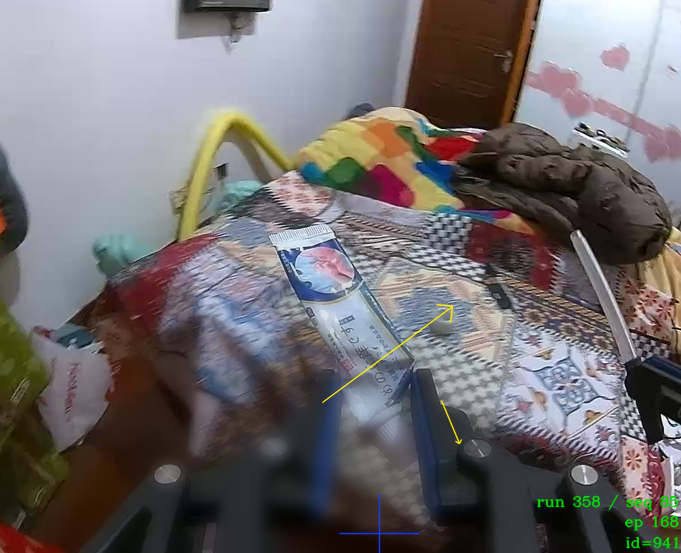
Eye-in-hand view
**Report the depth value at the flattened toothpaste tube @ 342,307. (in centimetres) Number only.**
13.0

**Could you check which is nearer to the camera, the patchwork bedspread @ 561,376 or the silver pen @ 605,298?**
silver pen

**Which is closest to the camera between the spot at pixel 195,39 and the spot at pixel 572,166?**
spot at pixel 572,166

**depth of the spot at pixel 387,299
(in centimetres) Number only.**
56.2

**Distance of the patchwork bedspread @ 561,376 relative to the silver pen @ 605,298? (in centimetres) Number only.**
36.8

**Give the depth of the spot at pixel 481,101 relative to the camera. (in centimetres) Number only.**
250.8

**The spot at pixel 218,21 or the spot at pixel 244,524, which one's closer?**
spot at pixel 244,524

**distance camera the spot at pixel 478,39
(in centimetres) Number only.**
222.0

